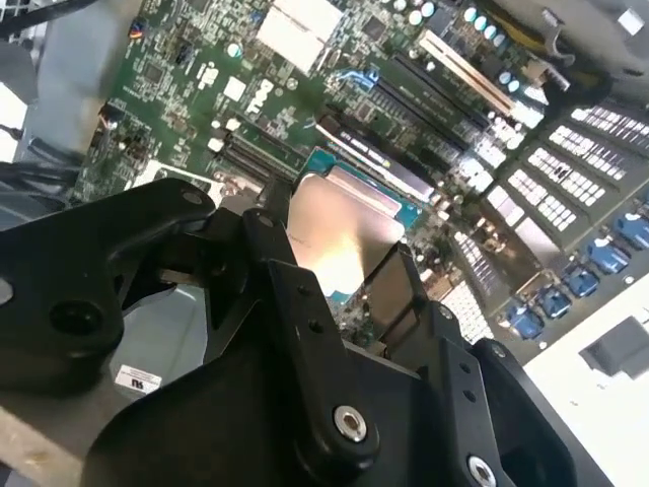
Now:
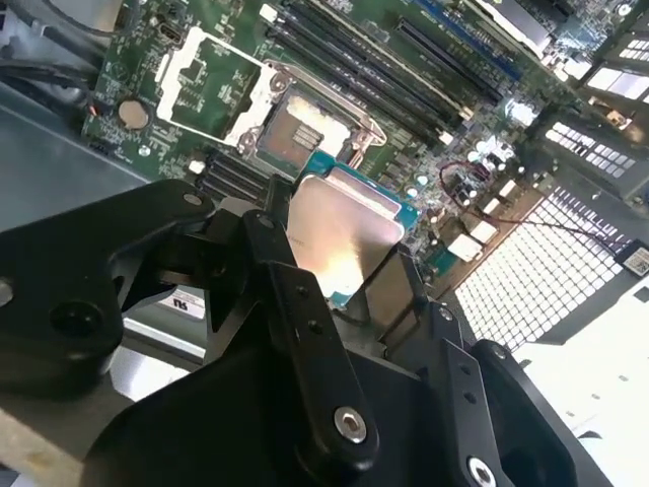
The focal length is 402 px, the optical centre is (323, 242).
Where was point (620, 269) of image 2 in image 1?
hidden
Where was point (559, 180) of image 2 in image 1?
[463, 275]
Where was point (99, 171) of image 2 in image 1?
hidden
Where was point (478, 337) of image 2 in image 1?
hidden
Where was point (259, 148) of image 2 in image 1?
hidden
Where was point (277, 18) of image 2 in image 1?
[224, 145]
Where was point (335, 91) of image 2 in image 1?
hidden
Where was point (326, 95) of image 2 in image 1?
hidden
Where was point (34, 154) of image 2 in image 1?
hidden
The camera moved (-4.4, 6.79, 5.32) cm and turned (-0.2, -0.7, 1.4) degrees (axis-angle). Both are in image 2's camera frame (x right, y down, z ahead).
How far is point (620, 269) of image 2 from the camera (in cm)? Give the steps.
Same point in image 1: hidden, so can't triangulate
Depth ≈ 20.7 cm
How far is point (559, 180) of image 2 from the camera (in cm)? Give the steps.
Same point in image 1: (463, 275)
Lens distortion: small
Without the rotation = (463, 275) rotated by (0.2, 0.7, -1.4) degrees = (469, 270)
Parallax in x = 469 - 559 = -90 px
Pixels from centre = 469 - 323 = 146 px
Depth = (focal length * move right - pixels from centre * move ahead) / parallax = (402 * (-4.4) - 146 * 5.32) / (-90) = (-1768.8 - 776.72) / (-90) = -2545.52 / (-90) = 28.3 cm
